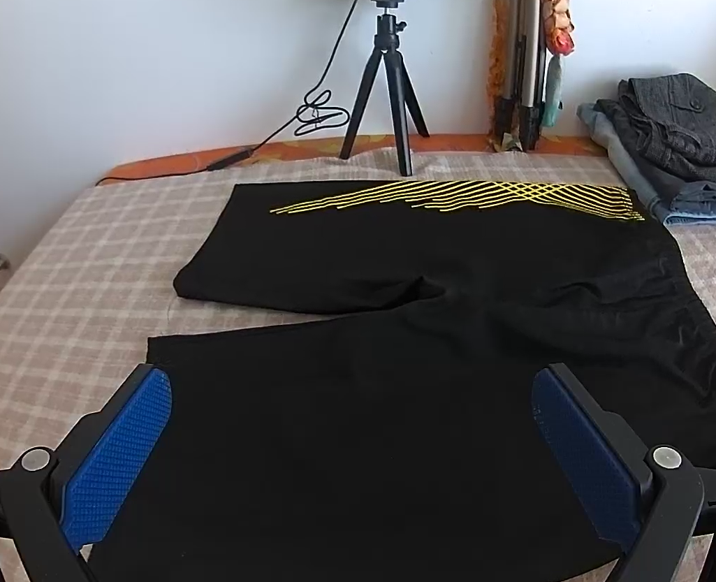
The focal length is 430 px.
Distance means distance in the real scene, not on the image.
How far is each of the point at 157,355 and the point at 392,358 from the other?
0.180 metres

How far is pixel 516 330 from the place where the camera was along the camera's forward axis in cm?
28.3

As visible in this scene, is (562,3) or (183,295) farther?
(562,3)

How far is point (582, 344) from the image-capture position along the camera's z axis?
277mm

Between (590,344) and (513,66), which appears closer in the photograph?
(590,344)

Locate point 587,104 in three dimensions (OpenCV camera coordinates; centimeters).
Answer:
(37.5, -29.0, 57.4)

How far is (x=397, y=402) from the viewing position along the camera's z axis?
0.272m

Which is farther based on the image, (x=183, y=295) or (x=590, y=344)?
(x=183, y=295)

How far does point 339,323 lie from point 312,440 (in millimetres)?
90

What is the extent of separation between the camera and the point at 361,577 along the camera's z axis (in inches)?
7.57

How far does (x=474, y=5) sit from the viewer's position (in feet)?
1.585

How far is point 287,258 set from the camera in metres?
0.397

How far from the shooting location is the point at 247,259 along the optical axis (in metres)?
0.398

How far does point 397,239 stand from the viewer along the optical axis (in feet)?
1.353

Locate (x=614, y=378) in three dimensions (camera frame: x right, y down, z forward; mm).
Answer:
(182, 67, 265)

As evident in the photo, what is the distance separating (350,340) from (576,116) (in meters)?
0.558

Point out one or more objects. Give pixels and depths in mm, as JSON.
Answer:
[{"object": "bed", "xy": [12, 309], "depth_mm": 371}, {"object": "folded tripod", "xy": [525, 57], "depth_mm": 473}]

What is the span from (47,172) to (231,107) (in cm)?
42.4
